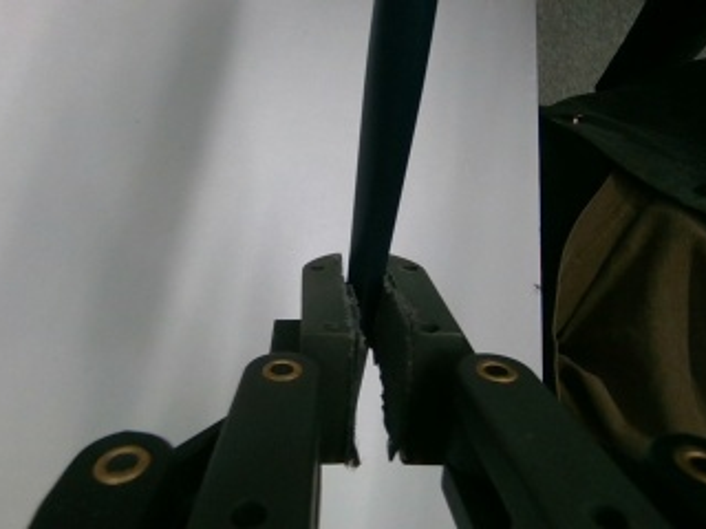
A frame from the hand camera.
[INFO] nearer to lens (the thin dark rod at column 391, row 142 / the spot at pixel column 698, row 402): the thin dark rod at column 391, row 142
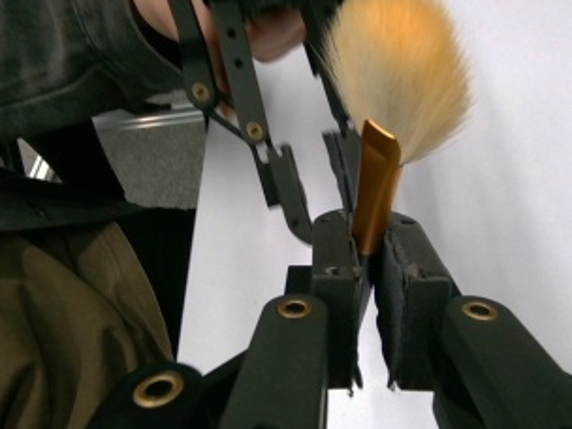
[INFO] nearer to lens (the spot at pixel column 486, row 256 / the spot at pixel column 396, row 283): the spot at pixel column 396, row 283
